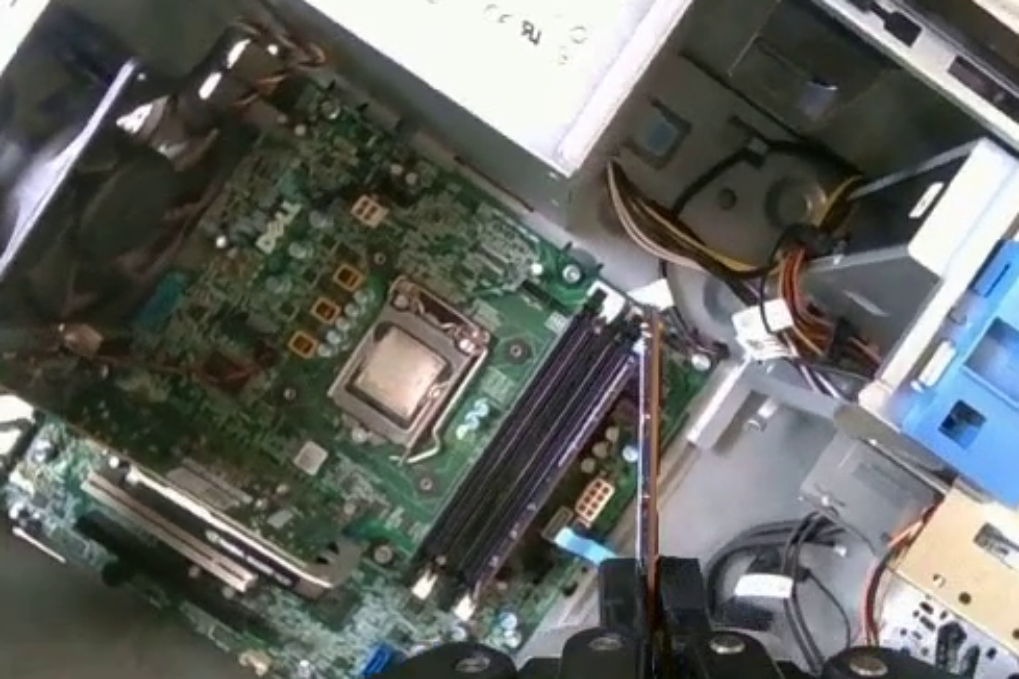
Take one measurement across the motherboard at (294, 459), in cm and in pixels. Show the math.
True size ≈ 24.2 cm
Endpoints: (190, 621), (472, 186)
Apparent size = √((472 - 190)² + (621 - 186)²) = 518 px
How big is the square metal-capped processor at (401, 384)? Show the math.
True size ≈ 6.8 cm
Endpoints: (373, 431), (450, 305)
Apparent size = √((450 - 373)² + (431 - 305)²) = 148 px
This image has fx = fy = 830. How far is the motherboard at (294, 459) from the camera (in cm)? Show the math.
Distance = focal length · true size / apparent size = 830 · 24.2 / 518 = 38.8 cm
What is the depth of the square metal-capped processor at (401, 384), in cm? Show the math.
Distance = focal length · true size / apparent size = 830 · 6.8 / 148 = 38.1 cm
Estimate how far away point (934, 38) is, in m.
0.227
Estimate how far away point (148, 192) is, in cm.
28.0
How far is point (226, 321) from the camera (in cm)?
37.6
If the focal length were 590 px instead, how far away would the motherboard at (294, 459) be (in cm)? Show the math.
Distance = focal length · true size / apparent size = 590 · 24.2 / 518 = 27.6 cm
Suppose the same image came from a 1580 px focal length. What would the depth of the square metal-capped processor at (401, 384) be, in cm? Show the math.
Distance = focal length · true size / apparent size = 1580 · 6.8 / 148 = 72.6 cm
